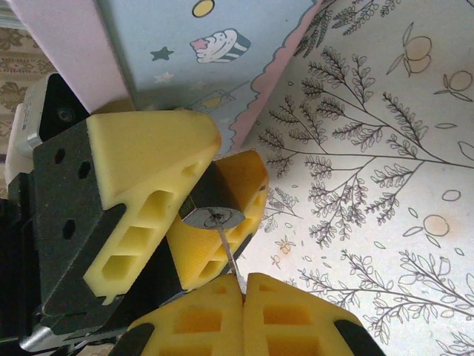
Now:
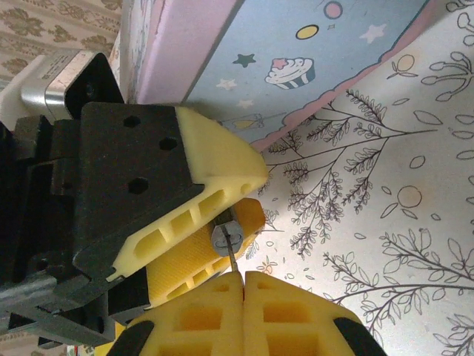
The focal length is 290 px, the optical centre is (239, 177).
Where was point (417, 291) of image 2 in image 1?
[427, 305]
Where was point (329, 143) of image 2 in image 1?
[357, 147]
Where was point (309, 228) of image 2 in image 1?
[329, 223]
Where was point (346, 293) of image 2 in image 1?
[361, 287]
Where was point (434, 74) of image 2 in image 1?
out of view
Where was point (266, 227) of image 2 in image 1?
[285, 209]
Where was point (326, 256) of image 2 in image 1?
[344, 252]
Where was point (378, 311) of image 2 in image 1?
[388, 310]
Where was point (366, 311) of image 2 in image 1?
[378, 307]
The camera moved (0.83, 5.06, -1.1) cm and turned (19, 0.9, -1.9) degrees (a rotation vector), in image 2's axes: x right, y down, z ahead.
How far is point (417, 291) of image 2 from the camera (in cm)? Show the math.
In image 1: (427, 305)
Lens distortion: small
Corrected for the turn = (427, 305) rotated by (-19, -0.9, 1.9) degrees = (459, 452)
Shift in y = 452 - 291 = 161 px
Pixels from centre = 452 - 177 = 275 px
Depth = (focal length * move down - pixels from centre * move ahead) / shift = (290 * 5.06 - 275 * (-1.1)) / 161 = (1467.4 - (-302.5)) / 161 = 1769.9 / 161 = 11.0 cm
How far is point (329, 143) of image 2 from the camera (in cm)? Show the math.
In image 1: (357, 147)
Lens distortion: small
Corrected for the turn = (357, 147) rotated by (-19, -0.9, 1.9) degrees = (354, 248)
Shift in y = 248 - 143 = 105 px
Pixels from centre = 248 - 177 = 71 px
Depth = (focal length * move down - pixels from centre * move ahead) / shift = (290 * 5.06 - 71 * (-1.1)) / 105 = (1467.4 - (-78.1)) / 105 = 1545.5 / 105 = 14.7 cm
